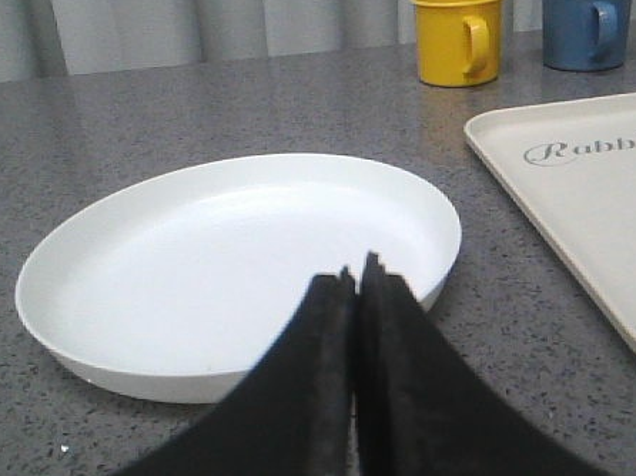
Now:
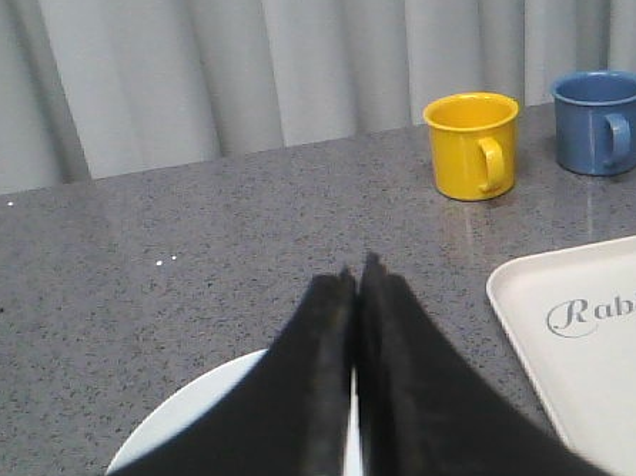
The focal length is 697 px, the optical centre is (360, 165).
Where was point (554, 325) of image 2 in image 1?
[531, 158]
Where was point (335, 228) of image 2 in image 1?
[314, 105]
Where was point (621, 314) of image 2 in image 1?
[600, 151]
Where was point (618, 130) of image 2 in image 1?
[604, 15]
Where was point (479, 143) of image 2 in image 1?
[465, 19]
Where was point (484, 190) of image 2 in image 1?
[466, 73]
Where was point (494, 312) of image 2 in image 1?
[471, 150]
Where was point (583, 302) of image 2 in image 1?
[562, 144]
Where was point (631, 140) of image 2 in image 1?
[617, 28]
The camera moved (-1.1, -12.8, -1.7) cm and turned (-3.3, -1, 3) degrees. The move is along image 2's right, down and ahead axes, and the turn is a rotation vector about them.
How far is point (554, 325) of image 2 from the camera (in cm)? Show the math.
Same point in image 1: (531, 158)
Lens distortion: small
Without the rotation = (531, 158) rotated by (3.3, 1, -3) degrees = (543, 108)
Disparity in y = 108 - 325 = -217 px
Pixels from centre = 108 - 165 = -57 px
Depth = (focal length * move down - pixels from centre * move ahead) / disparity = (697 * (-12.8) - (-57) * (-1.7)) / (-217) = (-8921.6 - 96.9) / (-217) = -9018.5 / (-217) = 41.6 cm
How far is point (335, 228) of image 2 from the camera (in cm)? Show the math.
Same point in image 1: (314, 105)
Lens distortion: small
Without the rotation = (314, 105) rotated by (3.3, 1, -3) degrees = (322, 67)
Disparity in y = 67 - 228 = -161 px
Pixels from centre = 67 - 165 = -98 px
Depth = (focal length * move down - pixels from centre * move ahead) / disparity = (697 * (-12.8) - (-98) * (-1.7)) / (-161) = (-8921.6 - 166.6) / (-161) = -9088.2 / (-161) = 56.4 cm
